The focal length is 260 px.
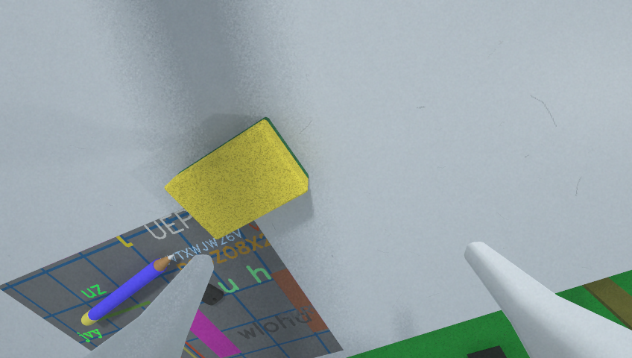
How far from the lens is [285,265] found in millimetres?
247

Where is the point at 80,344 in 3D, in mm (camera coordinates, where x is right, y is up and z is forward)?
(-276, -194, 306)

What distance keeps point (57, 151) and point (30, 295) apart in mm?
187

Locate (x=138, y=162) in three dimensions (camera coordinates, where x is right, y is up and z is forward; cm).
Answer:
(-13.4, 1.3, 19.8)

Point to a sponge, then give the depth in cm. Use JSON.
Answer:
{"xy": [240, 180], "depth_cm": 17.6}

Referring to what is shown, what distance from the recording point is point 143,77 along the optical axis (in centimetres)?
16.9

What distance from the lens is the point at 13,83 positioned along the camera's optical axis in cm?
17.1

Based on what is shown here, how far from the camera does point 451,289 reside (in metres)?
0.262

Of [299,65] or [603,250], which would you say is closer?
[299,65]

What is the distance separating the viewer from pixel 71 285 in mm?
259

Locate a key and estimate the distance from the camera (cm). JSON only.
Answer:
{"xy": [212, 294], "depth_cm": 26.1}

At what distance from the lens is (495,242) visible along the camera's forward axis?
234mm

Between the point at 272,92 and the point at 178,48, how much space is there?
2.44 inches

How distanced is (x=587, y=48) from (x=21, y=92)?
366 millimetres

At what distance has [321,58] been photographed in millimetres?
164

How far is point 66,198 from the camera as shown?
8.36 inches

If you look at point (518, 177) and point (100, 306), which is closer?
point (518, 177)

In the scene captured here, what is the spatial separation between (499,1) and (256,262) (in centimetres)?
26.1

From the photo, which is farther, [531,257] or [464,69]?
[531,257]

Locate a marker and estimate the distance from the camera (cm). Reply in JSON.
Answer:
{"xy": [127, 290], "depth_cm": 24.4}
